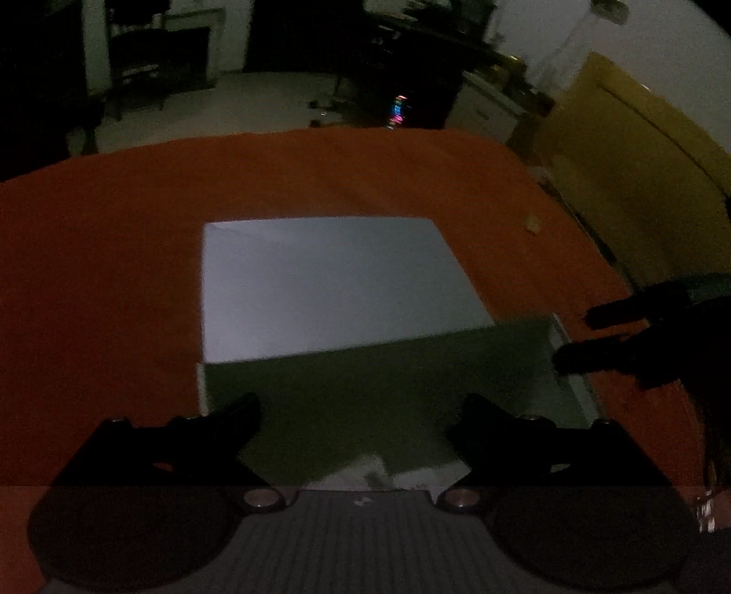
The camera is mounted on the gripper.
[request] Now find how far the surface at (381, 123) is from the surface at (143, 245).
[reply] About 145.7 cm
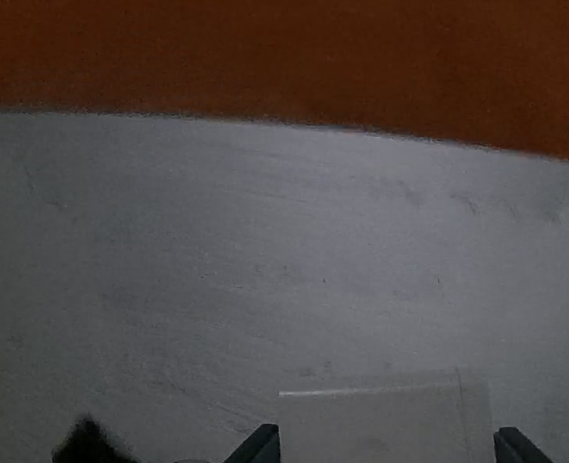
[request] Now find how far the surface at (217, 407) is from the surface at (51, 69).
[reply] About 27.7 cm
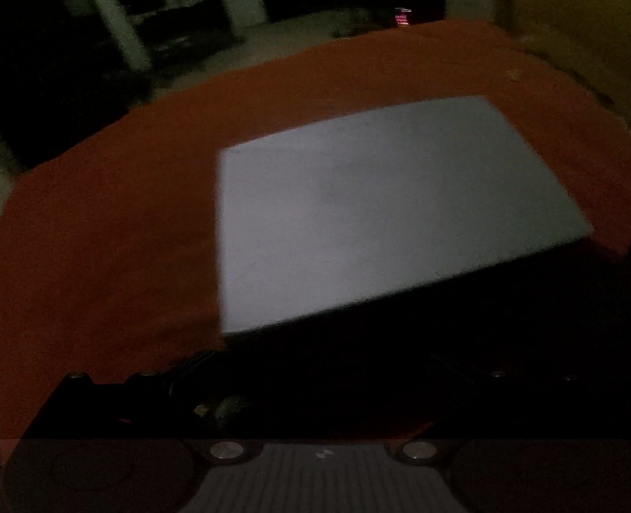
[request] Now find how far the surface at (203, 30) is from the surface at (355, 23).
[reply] About 127.4 cm
